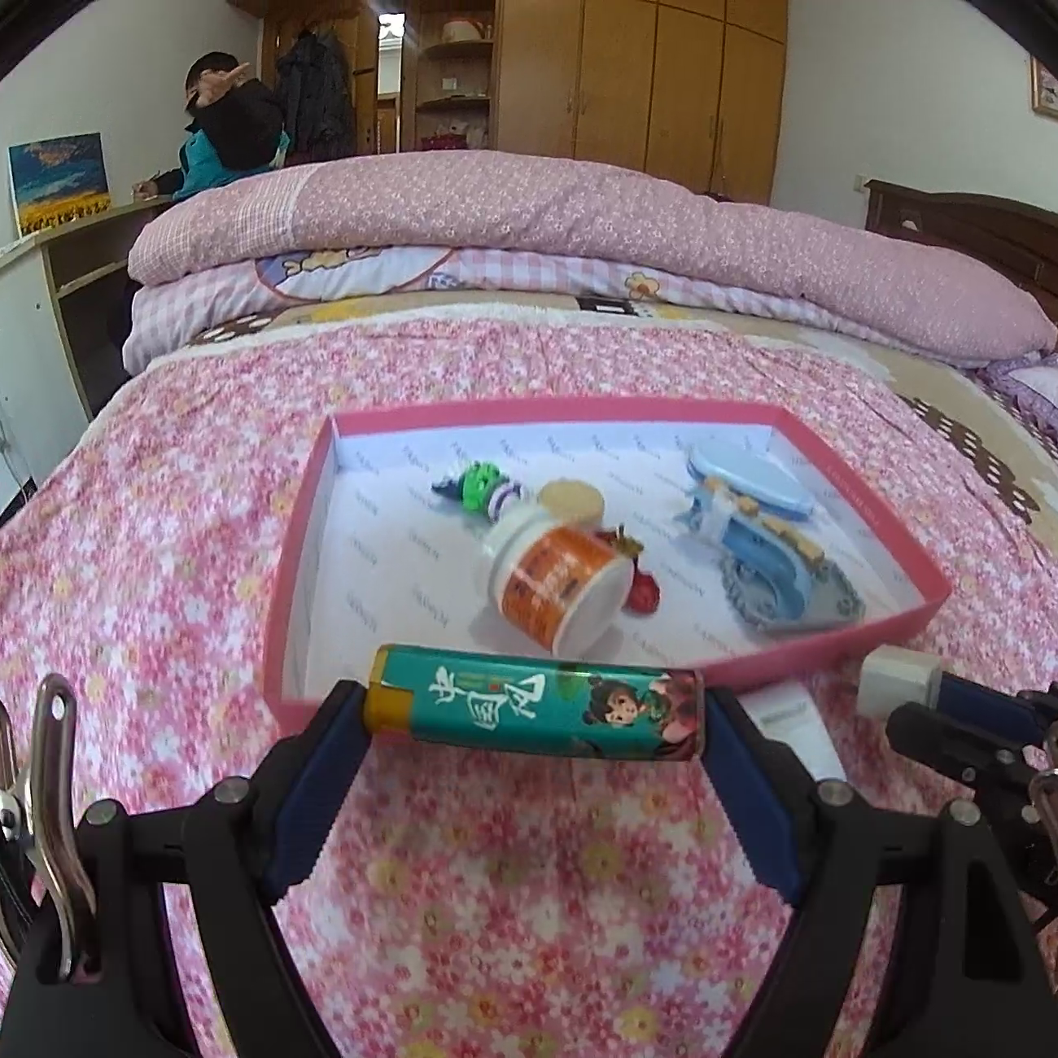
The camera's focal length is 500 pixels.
Which direction should a lid resting on the blue toy be shifted in the image to cover the teal lighter instead, left or right? left
Moving the blue toy only sideways to close the gap with the teal lighter, does it go left or right? left
If a ripple spread out evenly in all directions from the camera, which object would it pass second, the blue toy or the teal lighter? the blue toy
If the camera fired its flash, would the blue toy catch more of that light than the teal lighter? no
To hide the part of the blue case at (754, 481), which half of the photo should you cover, the left or right? right
